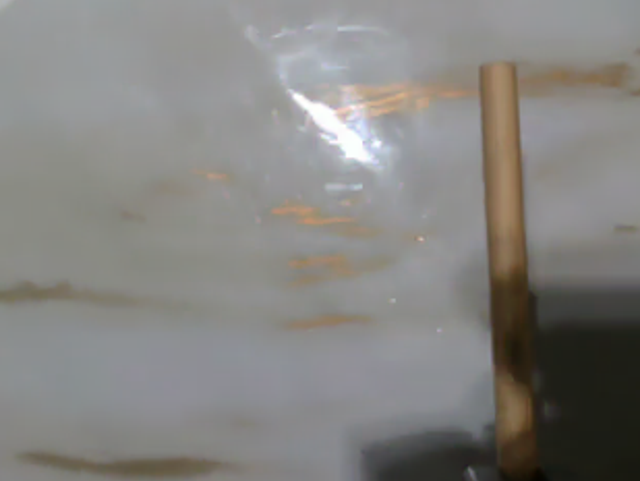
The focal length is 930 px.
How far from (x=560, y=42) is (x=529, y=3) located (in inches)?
0.65

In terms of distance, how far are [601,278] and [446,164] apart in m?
0.065

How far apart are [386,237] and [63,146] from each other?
0.377ft

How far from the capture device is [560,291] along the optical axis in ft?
1.028

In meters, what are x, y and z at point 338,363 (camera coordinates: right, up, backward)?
(0.006, -0.043, -0.322)

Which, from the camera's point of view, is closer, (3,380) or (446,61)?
(446,61)

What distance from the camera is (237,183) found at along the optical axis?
322 mm

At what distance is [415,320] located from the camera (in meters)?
0.319

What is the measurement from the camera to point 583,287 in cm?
31.3

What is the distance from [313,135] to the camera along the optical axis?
31.9 cm

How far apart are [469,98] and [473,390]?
0.099 m

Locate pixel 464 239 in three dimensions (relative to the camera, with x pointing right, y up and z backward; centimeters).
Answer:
(4.9, 0.0, -31.6)

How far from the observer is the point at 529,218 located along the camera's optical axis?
314mm

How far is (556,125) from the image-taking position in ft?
1.019

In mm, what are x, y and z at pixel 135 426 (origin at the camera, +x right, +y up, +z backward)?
(-65, -65, -330)

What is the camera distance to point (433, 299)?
0.318 m

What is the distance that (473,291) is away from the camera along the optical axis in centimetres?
31.6

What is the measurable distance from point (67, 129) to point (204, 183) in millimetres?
50

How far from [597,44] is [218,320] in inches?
6.20
